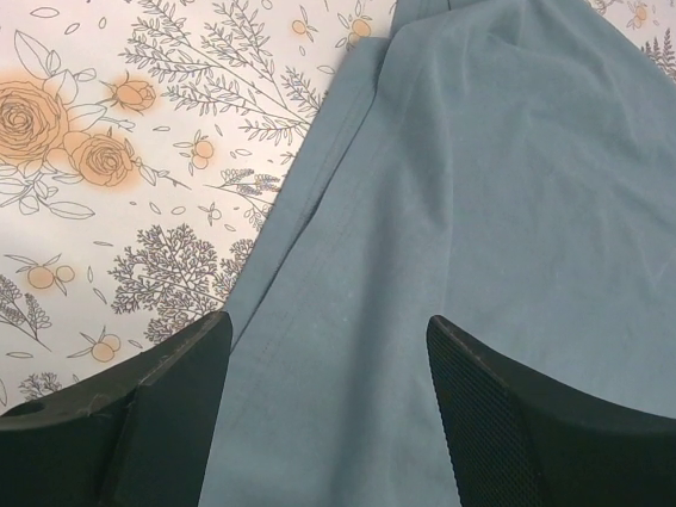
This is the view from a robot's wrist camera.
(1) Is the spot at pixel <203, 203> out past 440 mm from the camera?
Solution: Nope
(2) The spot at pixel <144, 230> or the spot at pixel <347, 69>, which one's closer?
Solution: The spot at pixel <144, 230>
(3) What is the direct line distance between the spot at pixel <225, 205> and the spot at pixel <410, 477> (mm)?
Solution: 208 mm
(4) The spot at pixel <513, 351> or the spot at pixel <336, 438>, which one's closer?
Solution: The spot at pixel <336, 438>
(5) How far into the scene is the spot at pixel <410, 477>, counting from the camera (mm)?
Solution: 299 mm
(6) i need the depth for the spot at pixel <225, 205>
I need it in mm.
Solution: 264 mm
